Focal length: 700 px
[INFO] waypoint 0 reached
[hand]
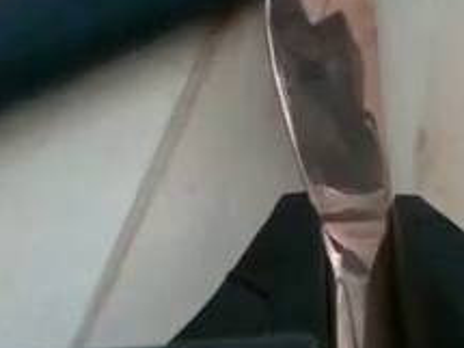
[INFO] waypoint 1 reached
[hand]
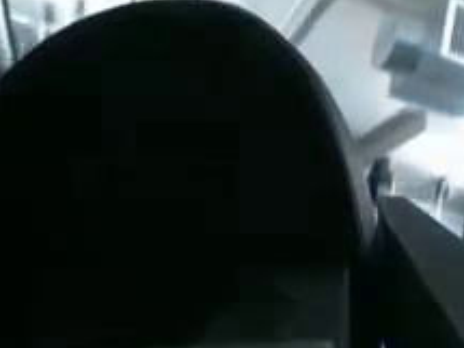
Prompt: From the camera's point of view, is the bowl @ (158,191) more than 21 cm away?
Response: No

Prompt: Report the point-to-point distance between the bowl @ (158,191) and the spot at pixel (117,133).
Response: 1.1 cm

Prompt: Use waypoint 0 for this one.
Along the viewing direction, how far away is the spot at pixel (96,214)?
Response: 11.1 cm

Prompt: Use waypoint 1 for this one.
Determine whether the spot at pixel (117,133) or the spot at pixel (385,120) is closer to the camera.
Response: The spot at pixel (117,133)

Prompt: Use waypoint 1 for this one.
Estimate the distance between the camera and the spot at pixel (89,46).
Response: 10.4 cm

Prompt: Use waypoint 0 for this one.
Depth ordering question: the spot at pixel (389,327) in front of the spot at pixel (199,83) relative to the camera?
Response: Yes

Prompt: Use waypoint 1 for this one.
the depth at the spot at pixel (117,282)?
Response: 10.8 cm

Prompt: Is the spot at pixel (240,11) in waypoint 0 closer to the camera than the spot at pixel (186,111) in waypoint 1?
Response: No

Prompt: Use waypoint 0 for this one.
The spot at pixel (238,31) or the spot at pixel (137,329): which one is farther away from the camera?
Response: The spot at pixel (238,31)

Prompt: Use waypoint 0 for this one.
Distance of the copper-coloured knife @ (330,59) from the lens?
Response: 11.0 cm

